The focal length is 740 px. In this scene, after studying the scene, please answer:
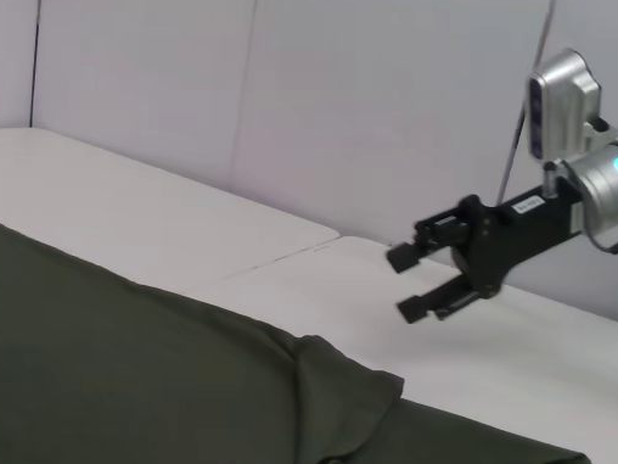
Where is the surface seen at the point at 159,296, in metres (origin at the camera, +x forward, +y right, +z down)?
(0.649, -0.131, 0.057)

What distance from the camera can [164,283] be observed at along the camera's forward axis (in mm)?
696

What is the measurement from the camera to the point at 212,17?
1.003 metres

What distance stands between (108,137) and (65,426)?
0.741m

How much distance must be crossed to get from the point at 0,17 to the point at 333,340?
2.452 ft

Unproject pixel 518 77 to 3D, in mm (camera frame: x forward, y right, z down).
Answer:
(835, 235, -173)

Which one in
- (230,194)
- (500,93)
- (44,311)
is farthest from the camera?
(230,194)

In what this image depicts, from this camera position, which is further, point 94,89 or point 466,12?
point 94,89

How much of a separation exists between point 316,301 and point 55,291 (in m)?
0.241

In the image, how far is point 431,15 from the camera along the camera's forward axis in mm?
867

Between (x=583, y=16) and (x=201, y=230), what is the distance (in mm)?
479

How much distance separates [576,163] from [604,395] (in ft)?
0.680

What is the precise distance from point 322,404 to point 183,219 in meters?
0.425

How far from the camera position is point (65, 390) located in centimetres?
48.5

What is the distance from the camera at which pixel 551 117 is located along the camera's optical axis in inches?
22.96

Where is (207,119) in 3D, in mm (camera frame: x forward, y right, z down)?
(1037, -142, -157)

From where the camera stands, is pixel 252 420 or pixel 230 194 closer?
pixel 252 420

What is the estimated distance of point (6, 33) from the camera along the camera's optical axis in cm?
109.0

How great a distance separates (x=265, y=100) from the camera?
38.96 inches

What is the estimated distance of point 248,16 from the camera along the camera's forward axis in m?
0.977

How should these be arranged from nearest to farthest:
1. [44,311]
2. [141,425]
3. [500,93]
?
[141,425] < [44,311] < [500,93]

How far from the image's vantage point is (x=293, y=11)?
946mm

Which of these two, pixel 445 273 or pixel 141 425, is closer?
pixel 141 425
